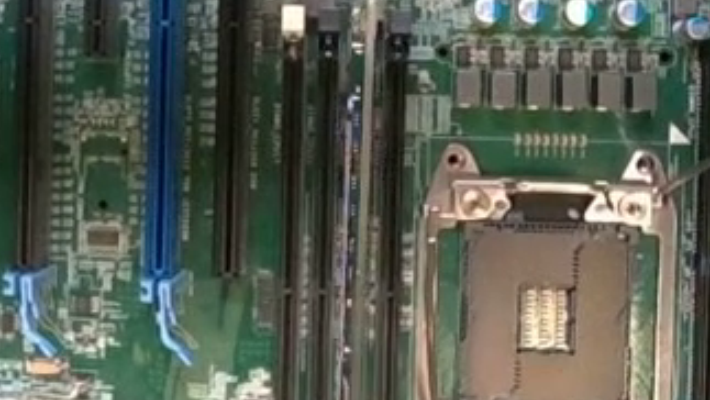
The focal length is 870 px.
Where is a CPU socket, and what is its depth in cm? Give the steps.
Pixel: (548, 319)
Endpoints: (418, 313), (675, 323)
Size in the image = √((675 - 418)² + (323 - 313)²) = 257 px
True size ≈ 7.8 cm
Distance = focal length × true size / size in the image = 870 × 7.8 / 257 = 26.4 cm
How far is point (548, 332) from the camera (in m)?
0.261
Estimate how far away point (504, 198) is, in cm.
26.0
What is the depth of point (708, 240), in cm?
25.6
